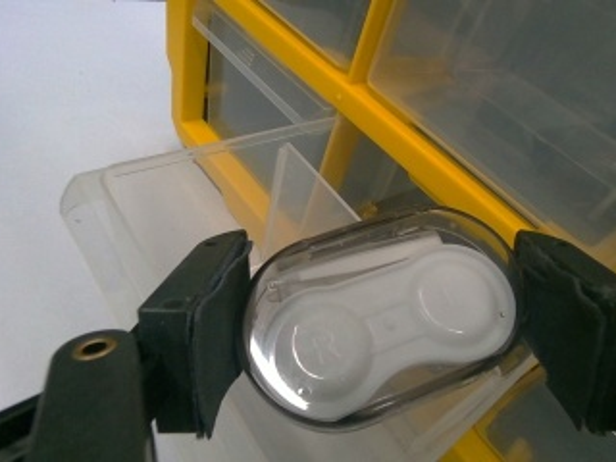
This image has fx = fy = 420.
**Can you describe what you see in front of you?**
My dark gripper fingers are on either side of a clear, rounded case with a white contact lens case inside, marked with an R. Behind it is a yellow-framed storage unit with clear drawers, and one drawer is pulled open beneath the case. A pale, plain surface fills the left side of the view.

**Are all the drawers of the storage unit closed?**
No, one of the clear drawers is pulled open.

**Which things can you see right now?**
I can see a clear case holding a white contact lens case, a yellow-framed unit with clear drawers, a pale surface and my dark gripper fingers.

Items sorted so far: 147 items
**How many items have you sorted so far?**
147 items.

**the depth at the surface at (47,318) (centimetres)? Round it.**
Depth: 20 centimetres.

